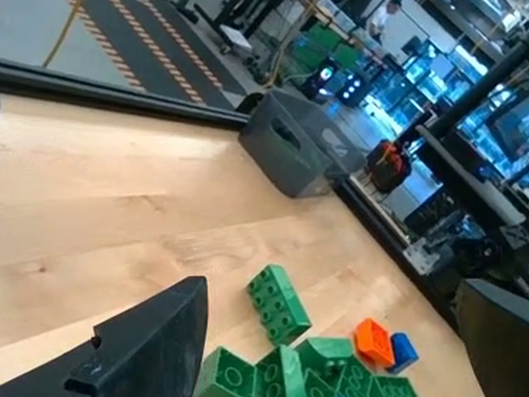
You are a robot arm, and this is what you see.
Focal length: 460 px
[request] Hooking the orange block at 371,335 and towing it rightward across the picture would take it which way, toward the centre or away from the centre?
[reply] away from the centre
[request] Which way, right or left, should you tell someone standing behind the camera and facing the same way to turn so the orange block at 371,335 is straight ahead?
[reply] right
